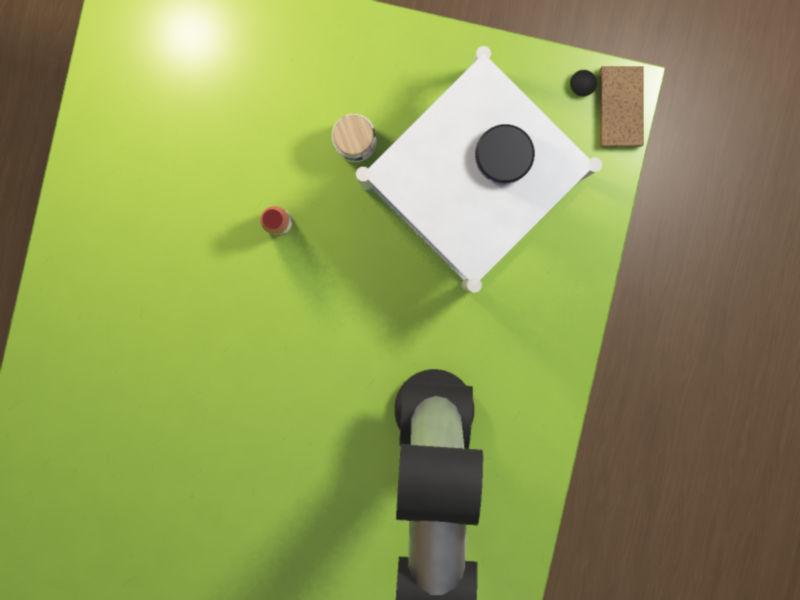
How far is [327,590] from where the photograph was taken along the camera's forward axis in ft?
8.591

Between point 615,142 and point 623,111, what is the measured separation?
0.165 feet

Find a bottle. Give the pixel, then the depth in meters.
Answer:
(276,220), 2.479 meters

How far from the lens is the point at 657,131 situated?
3.363 meters

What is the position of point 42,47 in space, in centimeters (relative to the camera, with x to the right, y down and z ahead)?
(-73.3, -51.8, 336.2)

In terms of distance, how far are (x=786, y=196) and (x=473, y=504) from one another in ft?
5.126

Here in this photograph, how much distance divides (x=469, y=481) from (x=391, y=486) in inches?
22.98

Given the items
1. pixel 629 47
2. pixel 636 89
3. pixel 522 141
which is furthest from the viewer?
pixel 629 47

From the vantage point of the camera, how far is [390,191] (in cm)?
238.0

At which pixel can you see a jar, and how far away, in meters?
(354, 138), 2.491 meters

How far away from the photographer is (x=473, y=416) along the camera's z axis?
2583 mm

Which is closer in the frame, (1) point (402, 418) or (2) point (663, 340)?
(1) point (402, 418)

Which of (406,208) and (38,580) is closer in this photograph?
(406,208)

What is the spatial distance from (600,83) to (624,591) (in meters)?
1.231

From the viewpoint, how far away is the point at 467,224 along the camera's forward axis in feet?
7.808

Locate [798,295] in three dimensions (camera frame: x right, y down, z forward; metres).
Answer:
(0.818, -0.009, 3.366)

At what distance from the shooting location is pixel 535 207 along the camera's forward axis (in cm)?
238.0

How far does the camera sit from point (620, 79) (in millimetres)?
2575

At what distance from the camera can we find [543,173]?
237.9cm
